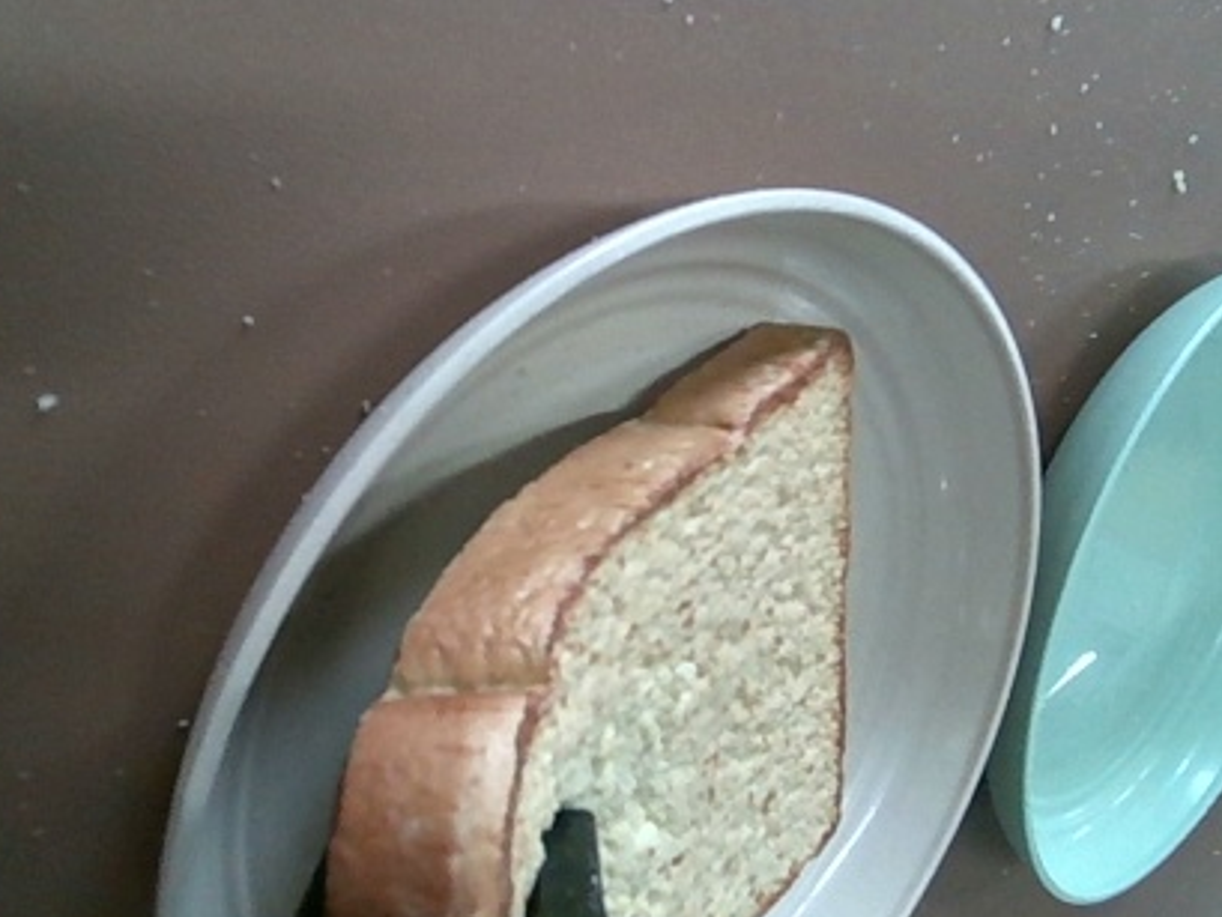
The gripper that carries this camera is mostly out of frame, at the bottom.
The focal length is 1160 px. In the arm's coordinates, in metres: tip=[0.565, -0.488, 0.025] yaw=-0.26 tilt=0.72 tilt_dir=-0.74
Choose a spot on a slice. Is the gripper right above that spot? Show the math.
Slice: pixel (625, 655)
Where the gripper would land: (357, 766)
Error right in the picture: about 0.024 m
Error up in the picture: about 0.030 m
Picture right, in the arm's axes = (cos(yaw), sin(yaw)) = (cos(-0.26), sin(-0.26)) = (0.966, -0.257)
Picture up, in the arm's axes = (-sin(yaw), cos(yaw)) = (0.257, 0.966)
Move = error right * picture right + error up * picture up = 0.024 * (0.966, -0.257) + 0.030 * (0.257, 0.966) = (0.031, 0.023) m
New position = tip + move = (0.565, -0.488) + (0.031, 0.023) = (0.596, -0.465) m
Length of the move = sqrt(0.031^2 + 0.023^2) = 0.039 m
Lined up (within 0.02 m)? 0.039 >= 0.02, so no
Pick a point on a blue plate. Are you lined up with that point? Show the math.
Blue plate: pixel (1202, 476)
Where the gripper would land: (357, 766)
Error right in the picture: about 0.299 m
Error up in the picture: about -0.036 m, ignoring height (the point only appears above the landing spot because of the viewpoint)
Picture right, in the arm's axes = (cos(yaw), sin(yaw)) = (cos(-0.26), sin(-0.26)) = (0.966, -0.257)
Picture up, in the arm's axes = (-sin(yaw), cos(yaw)) = (0.257, 0.966)
Move = error right * picture right + error up * picture up = 0.299 * (0.966, -0.257) + (-0.036) * (0.257, 0.966) = (0.280, -0.112) m
New position = tip + move = (0.565, -0.488) + (0.280, -0.112) = (0.845, -0.600) m
Length of the move = sqrt(0.280^2 + (-0.112)^2) = 0.302 m
Lined up (within 0.02 m)? 0.302 >= 0.02, so no
